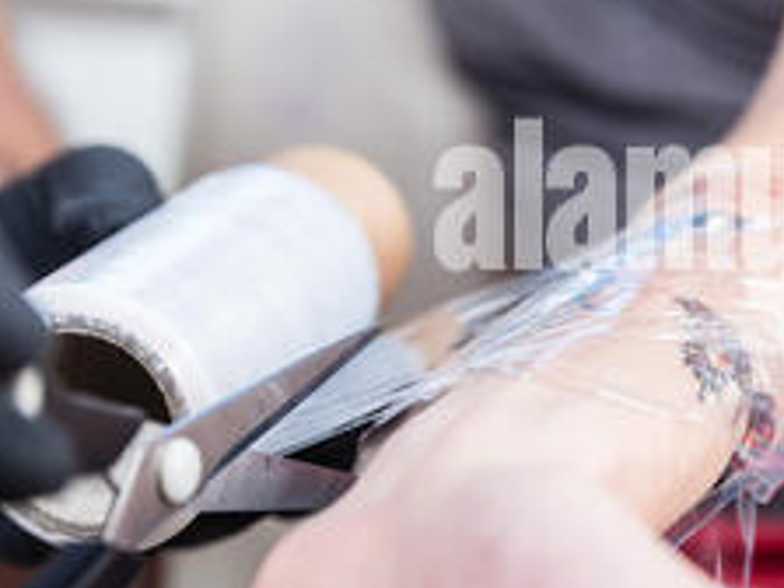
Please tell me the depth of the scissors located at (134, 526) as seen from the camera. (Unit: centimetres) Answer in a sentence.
The scissors located at (134, 526) lies at roughly 53.2 centimetres from the camera.
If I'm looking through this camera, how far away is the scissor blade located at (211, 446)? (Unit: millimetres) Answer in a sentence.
The scissor blade located at (211, 446) sits 546 millimetres from the camera.
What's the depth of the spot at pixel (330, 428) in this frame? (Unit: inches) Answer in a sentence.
Seen from the camera, the spot at pixel (330, 428) lies at a depth of 22.4 inches.
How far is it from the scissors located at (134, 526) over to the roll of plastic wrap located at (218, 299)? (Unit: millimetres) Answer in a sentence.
The actual distance between the scissors located at (134, 526) and the roll of plastic wrap located at (218, 299) is close to 60 millimetres.
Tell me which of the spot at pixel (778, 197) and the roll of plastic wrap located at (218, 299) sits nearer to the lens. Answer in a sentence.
Measured from the camera, the closer of the spot at pixel (778, 197) and the roll of plastic wrap located at (218, 299) is the roll of plastic wrap located at (218, 299).
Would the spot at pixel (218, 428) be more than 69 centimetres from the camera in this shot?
no
